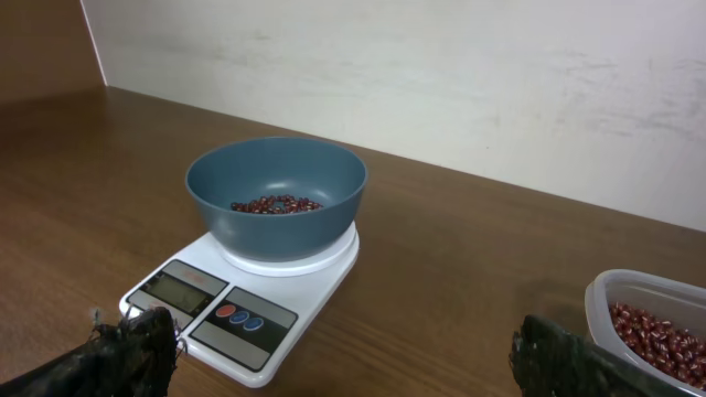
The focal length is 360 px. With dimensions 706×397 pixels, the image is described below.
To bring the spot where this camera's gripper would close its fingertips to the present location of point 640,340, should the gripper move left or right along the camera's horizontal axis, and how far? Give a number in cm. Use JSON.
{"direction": "right", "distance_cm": 22.0}

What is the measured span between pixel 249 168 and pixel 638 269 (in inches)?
18.22

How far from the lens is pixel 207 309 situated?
11.64 inches

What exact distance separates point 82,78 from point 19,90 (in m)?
0.140

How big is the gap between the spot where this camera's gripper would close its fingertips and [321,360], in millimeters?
211

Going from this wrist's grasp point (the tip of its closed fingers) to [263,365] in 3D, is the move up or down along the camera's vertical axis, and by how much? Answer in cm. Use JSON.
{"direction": "down", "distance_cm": 8.6}

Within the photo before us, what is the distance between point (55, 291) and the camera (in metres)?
0.324

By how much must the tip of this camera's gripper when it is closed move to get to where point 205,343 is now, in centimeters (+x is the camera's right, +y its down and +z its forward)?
(-10.9, 7.6, 17.5)

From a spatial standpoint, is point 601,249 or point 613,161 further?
point 613,161

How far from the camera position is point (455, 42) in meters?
0.541

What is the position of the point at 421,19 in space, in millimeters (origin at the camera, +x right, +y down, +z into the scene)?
(111, -275, 548)

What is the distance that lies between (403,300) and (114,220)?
13.81 inches

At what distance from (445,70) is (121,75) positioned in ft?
2.679

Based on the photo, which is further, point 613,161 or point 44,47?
point 44,47

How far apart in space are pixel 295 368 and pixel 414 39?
501 millimetres

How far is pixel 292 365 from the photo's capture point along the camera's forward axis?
276mm

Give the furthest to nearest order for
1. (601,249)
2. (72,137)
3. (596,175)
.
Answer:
(72,137), (596,175), (601,249)

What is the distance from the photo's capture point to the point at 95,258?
36.6cm

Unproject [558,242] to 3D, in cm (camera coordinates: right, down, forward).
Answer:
(26.5, 5.6, 45.1)

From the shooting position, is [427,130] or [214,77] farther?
[214,77]

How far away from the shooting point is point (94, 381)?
6.6 cm

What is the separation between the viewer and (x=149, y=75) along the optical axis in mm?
862

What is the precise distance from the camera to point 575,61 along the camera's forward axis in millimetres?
485

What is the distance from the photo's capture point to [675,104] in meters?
0.457

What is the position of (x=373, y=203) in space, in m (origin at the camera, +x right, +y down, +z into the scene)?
(0.033, 0.008, 0.502)

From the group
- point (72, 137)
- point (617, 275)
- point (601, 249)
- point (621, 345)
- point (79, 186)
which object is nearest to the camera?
point (621, 345)

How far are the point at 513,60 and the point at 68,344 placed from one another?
605 millimetres
